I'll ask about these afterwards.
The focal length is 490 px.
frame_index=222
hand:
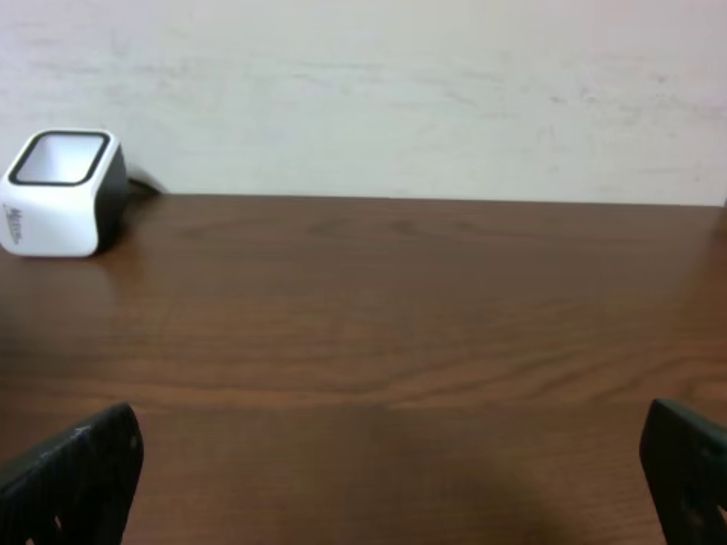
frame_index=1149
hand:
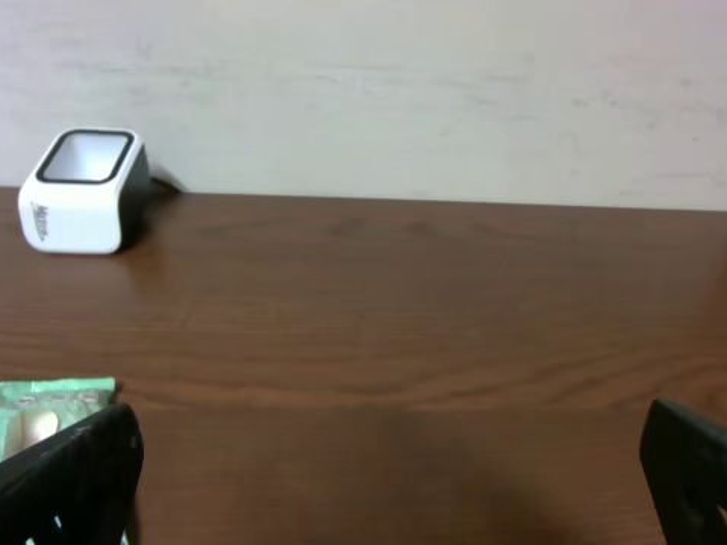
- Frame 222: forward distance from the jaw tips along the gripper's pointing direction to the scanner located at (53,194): 32.7 cm
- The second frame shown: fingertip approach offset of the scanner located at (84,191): 33.6 cm
